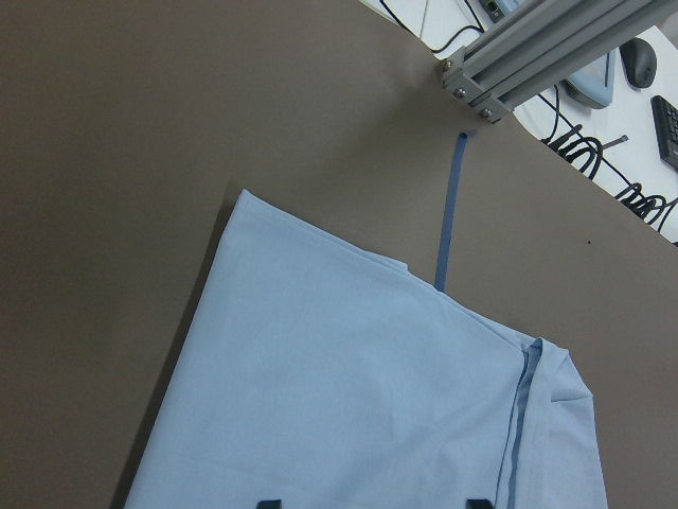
Input: whats closer to the camera point (514, 252) or point (201, 309)
Output: point (201, 309)
Input: How far away from the viewer does point (236, 82) sit, in cm? Number only.
Output: 31
Input: For this image, determine the depth of point (557, 331). Give it in cm. Number only.
Output: 43
Input: does point (378, 53) exceed 97 cm in distance from the camera
Output: no
